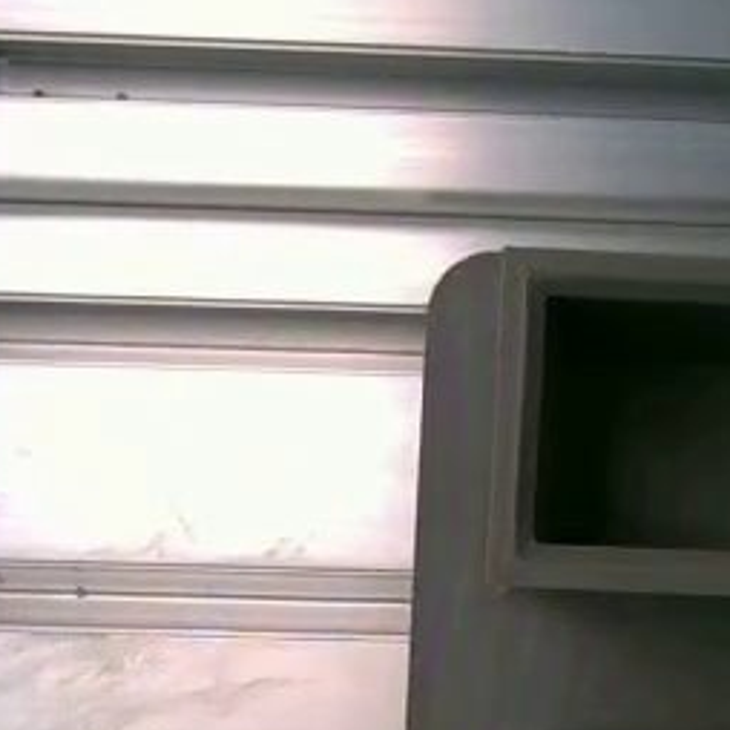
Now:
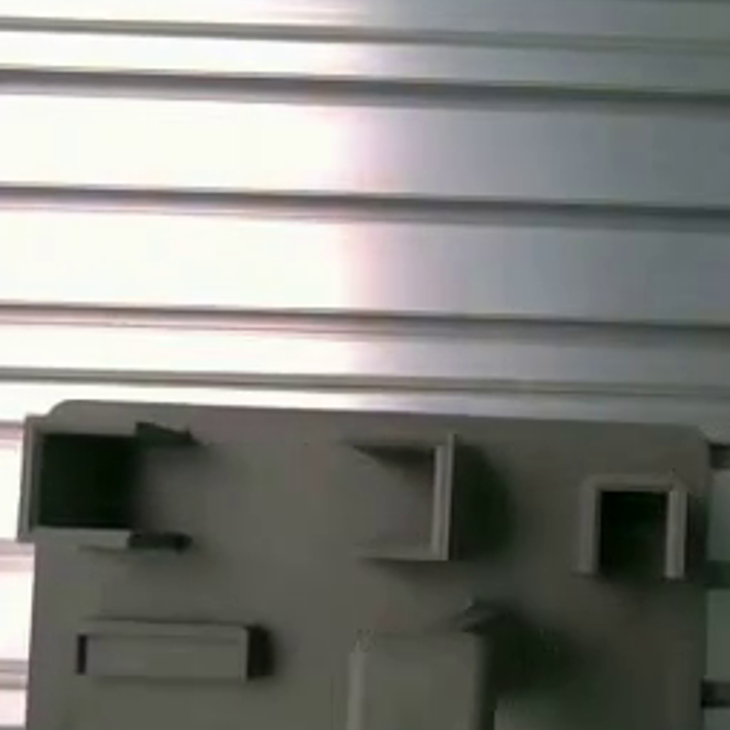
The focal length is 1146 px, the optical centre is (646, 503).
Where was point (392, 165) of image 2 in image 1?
out of view
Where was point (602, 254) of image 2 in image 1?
out of view
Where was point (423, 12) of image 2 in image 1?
out of view
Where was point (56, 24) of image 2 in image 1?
out of view
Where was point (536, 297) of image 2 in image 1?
out of view
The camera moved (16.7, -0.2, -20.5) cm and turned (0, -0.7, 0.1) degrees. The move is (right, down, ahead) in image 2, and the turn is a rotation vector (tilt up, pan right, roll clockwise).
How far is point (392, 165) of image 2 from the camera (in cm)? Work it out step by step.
In image 1: out of view, so can't triangulate
Estimated depth ≈ 38.4 cm
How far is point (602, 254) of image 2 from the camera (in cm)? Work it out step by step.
In image 1: out of view, so can't triangulate
Estimated depth ≈ 38.5 cm
